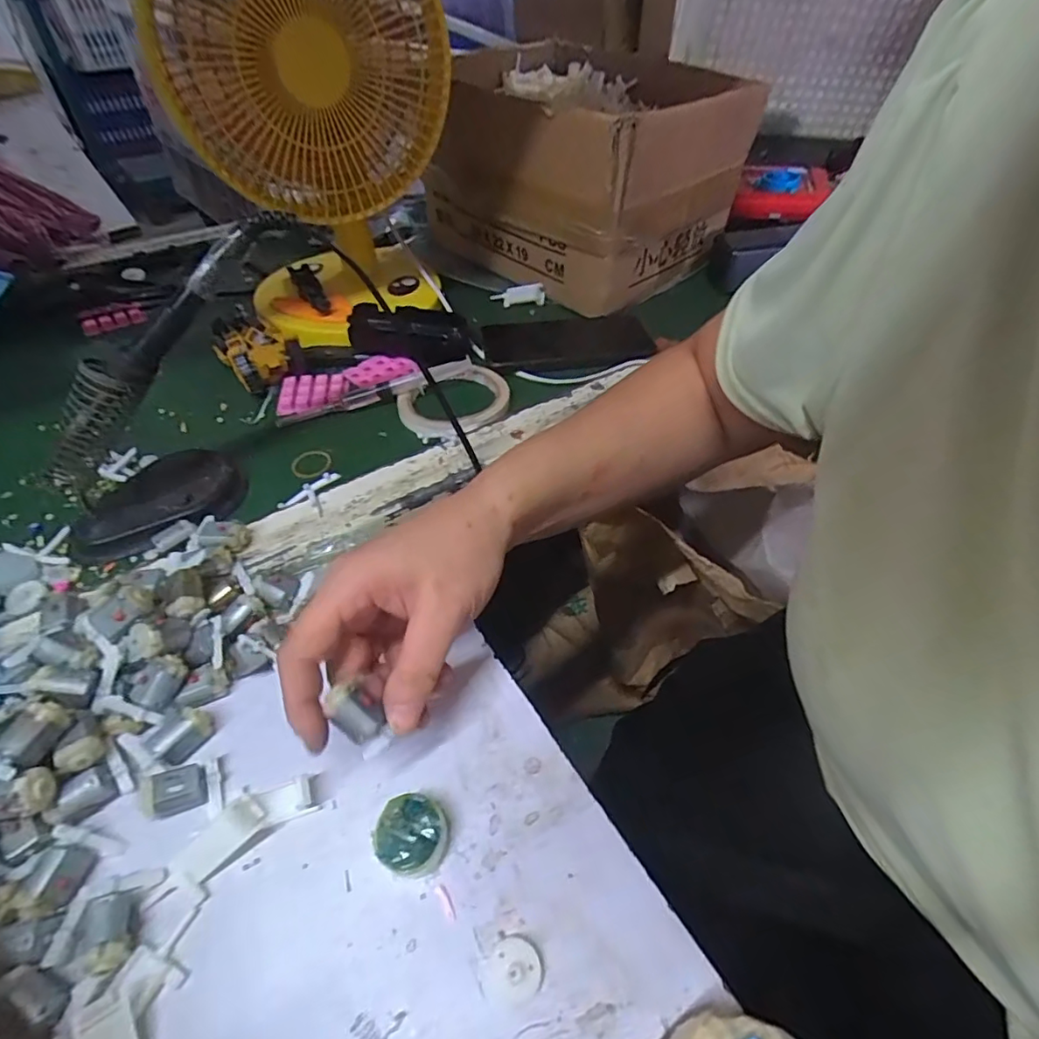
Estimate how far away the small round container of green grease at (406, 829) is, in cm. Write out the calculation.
Endpoints: (410, 792), (410, 876)
Physical span: about 4.0 cm
Span in pixels = 876 - 792 = 84 px
Focal length: about 570 px
Depth = focal length * physical span / span in pixels = 570 * 4.0 / 84 = 27.1 cm
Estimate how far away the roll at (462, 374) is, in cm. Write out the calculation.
Endpoints: (399, 420), (506, 382)
Physical span: about 10.0 cm
Span in pixels = sqrt((506 - 399)^2 + (420 - 382)^2) = 114 px
Depth = focal length * physical span / span in pixels = 570 * 10.0 / 114 = 50.0 cm
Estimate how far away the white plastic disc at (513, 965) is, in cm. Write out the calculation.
Endpoints: (513, 933), (513, 1004)
Physical span: about 3.1 cm
Span in pixels = 1004 - 933 = 71 px
Depth = focal length * physical span / span in pixels = 570 * 3.1 / 71 = 24.9 cm
